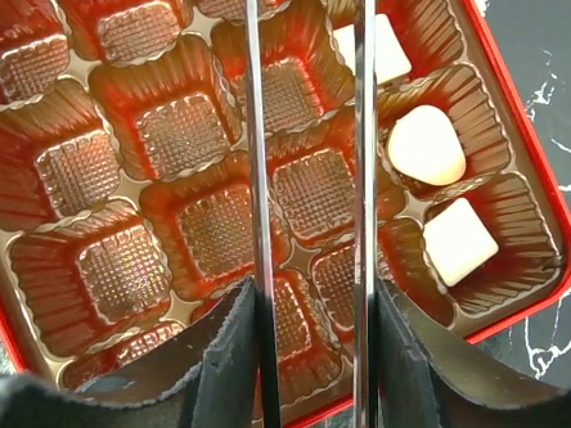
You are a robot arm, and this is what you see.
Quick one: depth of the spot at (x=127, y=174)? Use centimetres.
Around 16.9 centimetres.

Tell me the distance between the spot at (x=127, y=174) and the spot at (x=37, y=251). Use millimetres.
Around 43 millimetres.

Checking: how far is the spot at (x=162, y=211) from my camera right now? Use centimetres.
Around 19.9 centimetres.

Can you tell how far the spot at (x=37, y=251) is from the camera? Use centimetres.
Around 17.8 centimetres.

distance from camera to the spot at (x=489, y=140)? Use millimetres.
Around 185 millimetres.

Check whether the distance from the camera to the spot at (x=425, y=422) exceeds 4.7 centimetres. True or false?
True.

